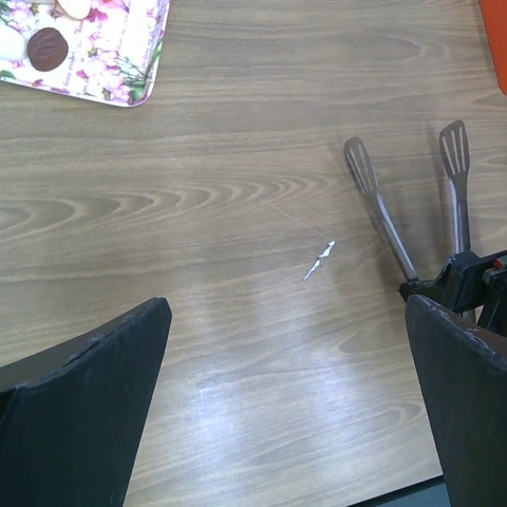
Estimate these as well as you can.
Prompt: Does a leftward nudge carry the floral tray @ [118, 66] away from the centre or toward the centre of the image?
Response: Away from the centre.

Prompt: Say someone nudges the floral tray @ [118, 66] straight toward the middle of the picture. Would it slide right or left?
Response: Right.

